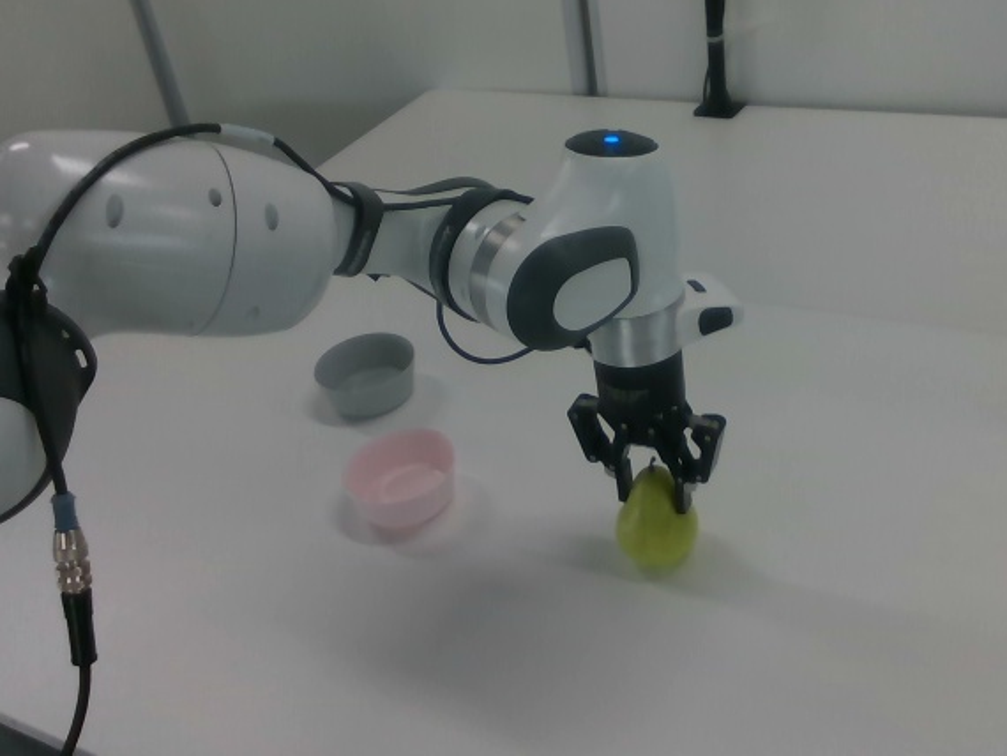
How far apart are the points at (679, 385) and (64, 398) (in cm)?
50.5
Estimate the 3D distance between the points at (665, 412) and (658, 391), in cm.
3.6
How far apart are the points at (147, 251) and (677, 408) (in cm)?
47.7
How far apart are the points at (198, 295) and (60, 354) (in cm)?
8.2
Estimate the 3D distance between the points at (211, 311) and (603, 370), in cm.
36.6
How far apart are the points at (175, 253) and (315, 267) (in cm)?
8.1
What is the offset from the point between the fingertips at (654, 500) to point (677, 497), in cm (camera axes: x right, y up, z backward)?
1.8, 0.8, 3.0
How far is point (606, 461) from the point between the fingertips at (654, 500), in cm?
6.1
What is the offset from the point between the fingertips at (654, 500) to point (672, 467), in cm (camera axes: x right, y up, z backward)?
1.1, 3.7, 5.0
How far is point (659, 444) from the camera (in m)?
0.91
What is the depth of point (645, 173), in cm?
77.0
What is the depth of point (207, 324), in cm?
59.1
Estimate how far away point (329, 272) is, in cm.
63.0
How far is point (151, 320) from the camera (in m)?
0.57
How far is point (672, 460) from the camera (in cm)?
91.7
